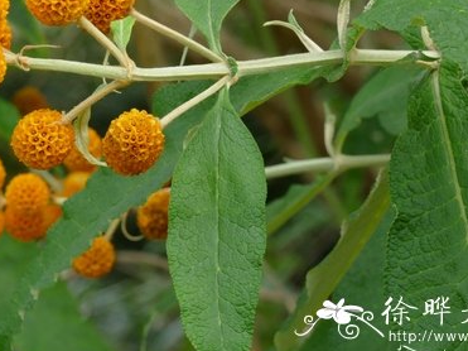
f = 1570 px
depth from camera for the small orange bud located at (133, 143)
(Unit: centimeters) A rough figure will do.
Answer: 43 cm.
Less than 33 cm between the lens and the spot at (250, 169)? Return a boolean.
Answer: False
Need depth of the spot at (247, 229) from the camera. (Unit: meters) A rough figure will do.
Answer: 0.42 m.
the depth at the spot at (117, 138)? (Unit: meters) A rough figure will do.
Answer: 0.43 m.
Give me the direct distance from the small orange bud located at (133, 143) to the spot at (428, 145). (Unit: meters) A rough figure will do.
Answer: 0.08 m.
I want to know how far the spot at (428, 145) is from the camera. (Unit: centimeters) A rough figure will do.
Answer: 43 cm.
